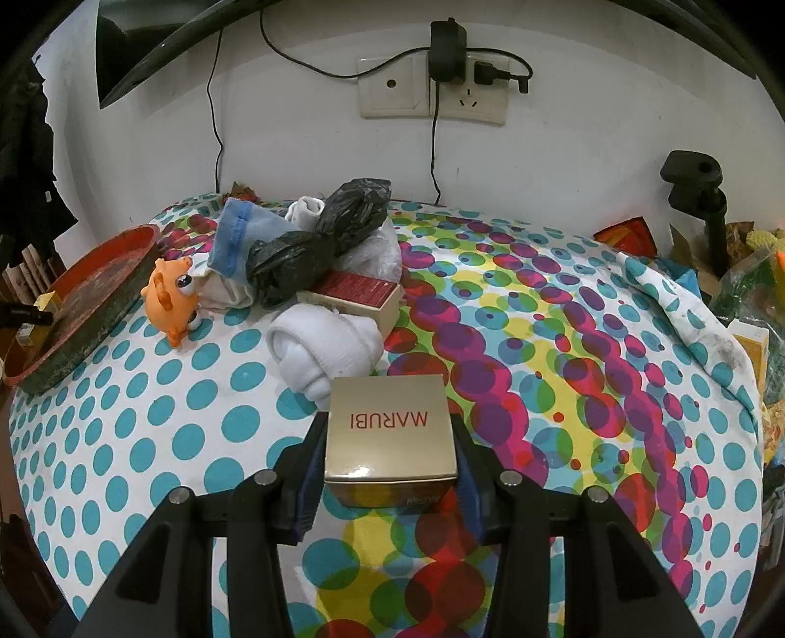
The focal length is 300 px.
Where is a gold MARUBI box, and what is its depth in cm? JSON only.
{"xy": [390, 432], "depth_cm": 9.9}
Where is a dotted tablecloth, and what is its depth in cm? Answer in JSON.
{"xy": [147, 417], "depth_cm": 15.1}
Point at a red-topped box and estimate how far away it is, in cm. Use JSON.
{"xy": [358, 295], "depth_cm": 18.0}
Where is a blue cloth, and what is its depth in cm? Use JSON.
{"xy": [241, 231], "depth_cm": 17.3}
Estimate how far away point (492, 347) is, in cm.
18.4
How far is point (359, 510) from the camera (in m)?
0.12
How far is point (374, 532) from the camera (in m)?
0.11
